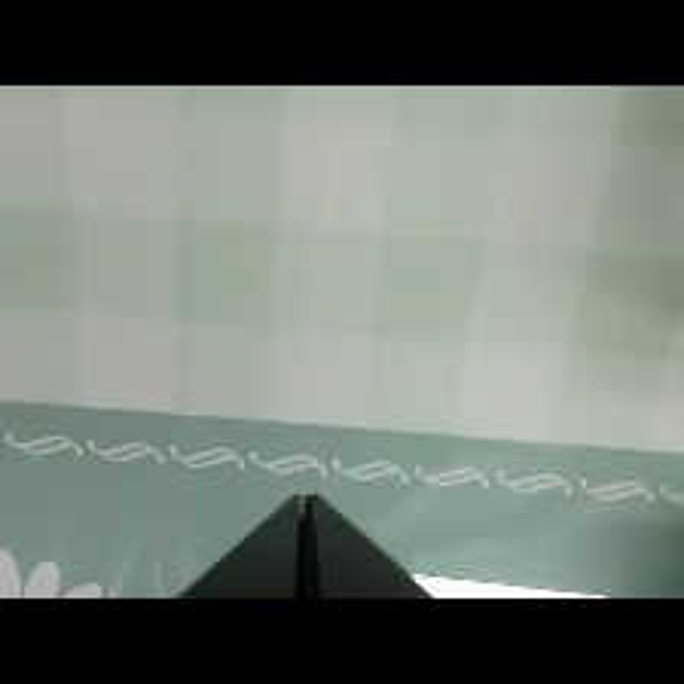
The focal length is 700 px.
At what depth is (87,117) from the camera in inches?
10.52

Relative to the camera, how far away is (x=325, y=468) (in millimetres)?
320

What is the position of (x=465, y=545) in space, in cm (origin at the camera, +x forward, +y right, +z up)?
(32.9, 7.9, -7.8)

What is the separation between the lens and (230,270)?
28.8 cm

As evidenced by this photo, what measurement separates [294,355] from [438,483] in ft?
0.295

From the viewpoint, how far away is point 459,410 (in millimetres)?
308

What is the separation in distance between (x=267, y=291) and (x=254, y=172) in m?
0.048

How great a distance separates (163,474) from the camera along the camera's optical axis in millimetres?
323

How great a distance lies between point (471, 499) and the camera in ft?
1.061

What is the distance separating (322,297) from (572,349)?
0.108 m

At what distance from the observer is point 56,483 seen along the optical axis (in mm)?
326

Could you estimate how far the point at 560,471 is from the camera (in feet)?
1.040

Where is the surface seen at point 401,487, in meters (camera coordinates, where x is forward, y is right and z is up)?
(0.322, 0.048, -0.049)

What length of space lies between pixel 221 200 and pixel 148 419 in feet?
0.340

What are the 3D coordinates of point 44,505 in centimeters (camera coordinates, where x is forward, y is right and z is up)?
(33.0, -11.9, -5.9)

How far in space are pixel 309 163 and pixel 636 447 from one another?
189 mm

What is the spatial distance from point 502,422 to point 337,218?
0.116 meters

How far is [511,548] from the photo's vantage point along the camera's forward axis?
0.329 metres
